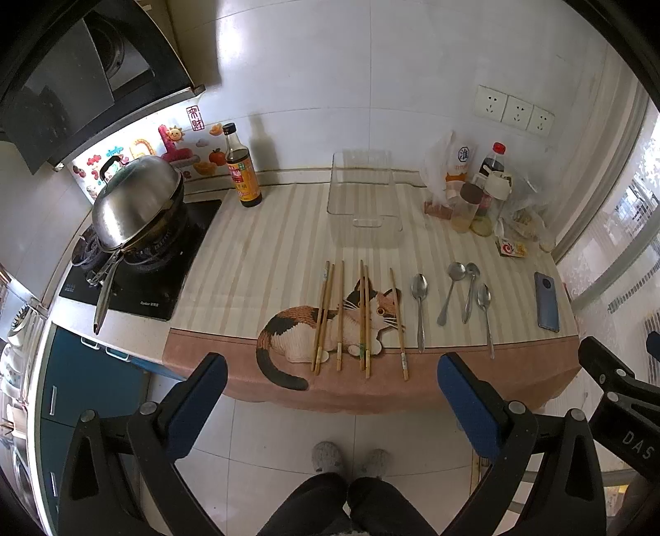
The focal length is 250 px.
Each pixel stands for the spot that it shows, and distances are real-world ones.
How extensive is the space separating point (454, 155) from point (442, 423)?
1.083m

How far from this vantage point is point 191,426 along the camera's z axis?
2.79 inches

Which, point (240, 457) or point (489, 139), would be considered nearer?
point (489, 139)

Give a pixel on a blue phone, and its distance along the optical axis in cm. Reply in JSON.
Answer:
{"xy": [547, 301], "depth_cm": 43.8}

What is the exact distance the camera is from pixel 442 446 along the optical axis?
90.3cm

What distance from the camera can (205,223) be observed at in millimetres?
611

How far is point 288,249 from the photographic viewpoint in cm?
54.8

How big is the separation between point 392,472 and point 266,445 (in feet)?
1.885

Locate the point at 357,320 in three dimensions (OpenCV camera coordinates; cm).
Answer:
(4.3, 7.0, 45.3)

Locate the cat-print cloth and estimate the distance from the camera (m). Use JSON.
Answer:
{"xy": [248, 264], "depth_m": 0.531}

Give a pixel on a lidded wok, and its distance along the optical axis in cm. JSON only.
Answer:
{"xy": [136, 202], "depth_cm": 41.7}

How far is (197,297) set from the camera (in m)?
0.491

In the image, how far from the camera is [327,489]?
0.572m

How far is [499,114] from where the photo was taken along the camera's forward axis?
429 mm

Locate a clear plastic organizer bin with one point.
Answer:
(363, 198)

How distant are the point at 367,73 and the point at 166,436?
628mm

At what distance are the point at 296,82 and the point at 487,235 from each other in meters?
0.585

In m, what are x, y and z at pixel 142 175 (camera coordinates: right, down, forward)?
(-0.438, -0.244, 0.421)

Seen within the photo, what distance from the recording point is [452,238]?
1.794 feet

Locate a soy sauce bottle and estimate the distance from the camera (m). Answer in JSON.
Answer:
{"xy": [241, 169], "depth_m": 0.535}

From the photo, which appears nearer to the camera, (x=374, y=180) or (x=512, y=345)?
(x=512, y=345)

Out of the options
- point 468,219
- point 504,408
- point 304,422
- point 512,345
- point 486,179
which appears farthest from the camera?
point 304,422
